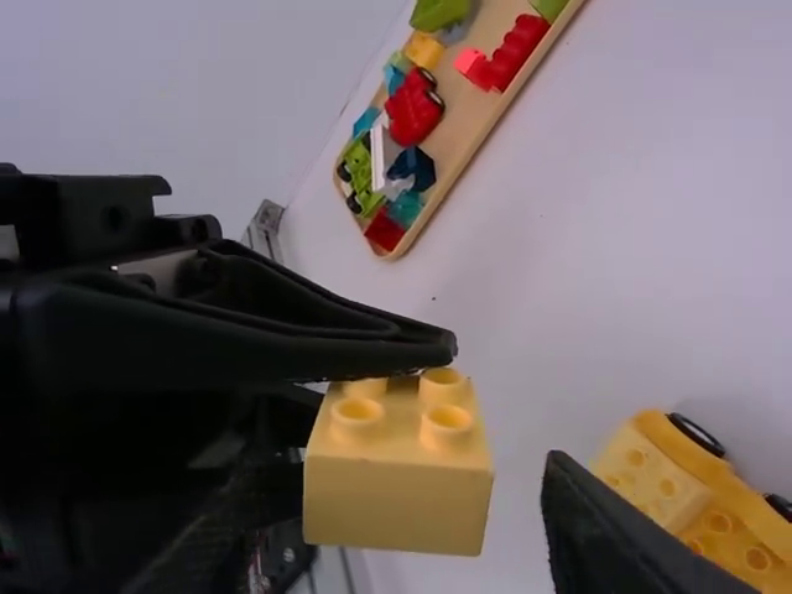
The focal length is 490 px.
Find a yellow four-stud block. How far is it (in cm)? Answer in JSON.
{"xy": [396, 505], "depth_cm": 8.4}
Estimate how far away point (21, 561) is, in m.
0.105
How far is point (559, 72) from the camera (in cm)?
39.0
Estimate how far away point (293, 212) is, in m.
0.782
